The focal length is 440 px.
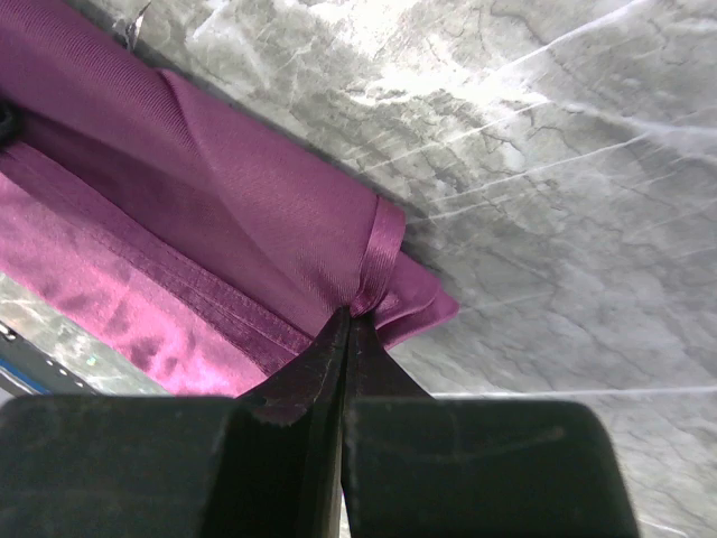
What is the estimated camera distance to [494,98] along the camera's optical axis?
0.320 ft

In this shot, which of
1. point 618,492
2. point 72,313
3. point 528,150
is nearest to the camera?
point 618,492

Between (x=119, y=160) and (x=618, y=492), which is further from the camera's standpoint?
(x=119, y=160)

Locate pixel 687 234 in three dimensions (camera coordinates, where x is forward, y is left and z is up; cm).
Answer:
(10.0, -7.4, 0.7)

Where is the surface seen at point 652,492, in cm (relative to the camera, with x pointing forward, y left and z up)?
(16.0, -10.5, -8.3)

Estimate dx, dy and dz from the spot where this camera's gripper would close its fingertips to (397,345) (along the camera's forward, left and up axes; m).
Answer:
(0.012, -0.016, -0.010)

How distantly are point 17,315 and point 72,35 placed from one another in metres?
0.231

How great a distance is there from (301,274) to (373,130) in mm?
52

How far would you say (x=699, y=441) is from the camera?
0.137 meters

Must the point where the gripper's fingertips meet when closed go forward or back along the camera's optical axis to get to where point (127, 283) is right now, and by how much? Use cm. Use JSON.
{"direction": "forward", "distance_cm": 2.4}

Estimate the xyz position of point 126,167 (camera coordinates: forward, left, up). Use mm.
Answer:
(146, 80, 33)

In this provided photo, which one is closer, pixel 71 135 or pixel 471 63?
pixel 471 63

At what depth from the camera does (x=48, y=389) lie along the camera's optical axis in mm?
338

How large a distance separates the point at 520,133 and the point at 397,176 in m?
0.033

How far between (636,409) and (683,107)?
96 millimetres

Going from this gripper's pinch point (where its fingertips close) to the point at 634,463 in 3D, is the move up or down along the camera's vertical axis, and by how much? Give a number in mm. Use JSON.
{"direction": "down", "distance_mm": 51}

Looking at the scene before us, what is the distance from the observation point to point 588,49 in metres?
0.086

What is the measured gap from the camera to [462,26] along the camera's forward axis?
0.091 metres

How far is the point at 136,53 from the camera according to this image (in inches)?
4.89

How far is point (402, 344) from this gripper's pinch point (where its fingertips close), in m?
0.023

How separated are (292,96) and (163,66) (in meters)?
0.041

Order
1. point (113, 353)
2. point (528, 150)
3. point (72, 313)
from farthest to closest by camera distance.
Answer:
point (113, 353) → point (72, 313) → point (528, 150)

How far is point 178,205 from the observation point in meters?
0.148

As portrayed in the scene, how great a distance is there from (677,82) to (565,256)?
4.6 cm

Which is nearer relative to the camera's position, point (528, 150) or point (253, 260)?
point (528, 150)

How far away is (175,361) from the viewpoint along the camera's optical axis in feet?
0.629

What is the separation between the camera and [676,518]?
0.164m
